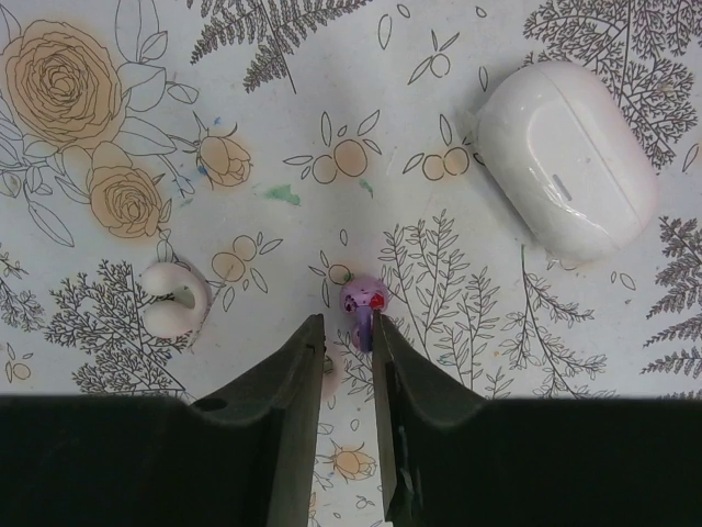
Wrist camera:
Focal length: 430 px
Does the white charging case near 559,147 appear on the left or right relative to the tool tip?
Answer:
Right
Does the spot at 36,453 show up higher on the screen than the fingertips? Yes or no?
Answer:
No
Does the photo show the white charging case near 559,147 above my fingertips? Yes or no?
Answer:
Yes
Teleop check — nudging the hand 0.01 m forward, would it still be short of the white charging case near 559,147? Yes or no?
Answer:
Yes
